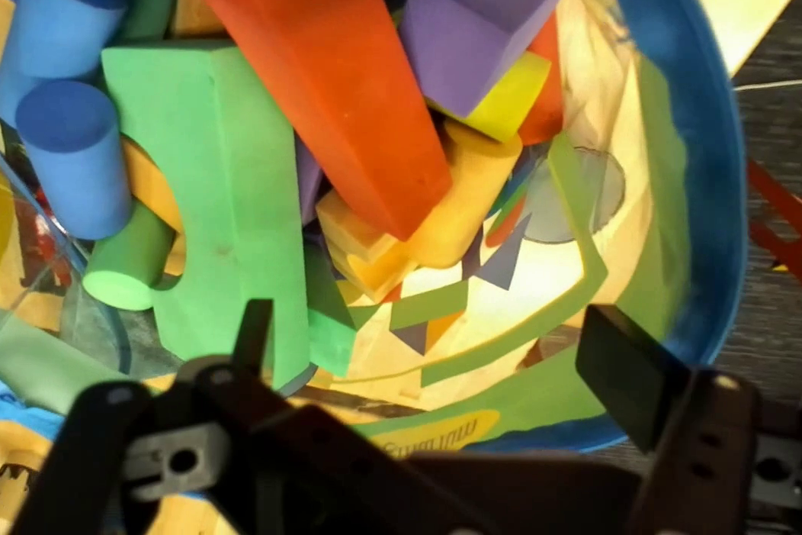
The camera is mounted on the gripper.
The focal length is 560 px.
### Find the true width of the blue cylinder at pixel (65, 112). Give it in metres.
0.039

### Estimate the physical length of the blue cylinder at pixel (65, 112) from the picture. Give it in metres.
0.077

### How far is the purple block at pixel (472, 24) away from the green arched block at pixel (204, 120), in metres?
0.105

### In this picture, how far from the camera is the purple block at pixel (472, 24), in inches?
7.6

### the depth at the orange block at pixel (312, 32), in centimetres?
17.9

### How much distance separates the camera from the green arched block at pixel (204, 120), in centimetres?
21.9

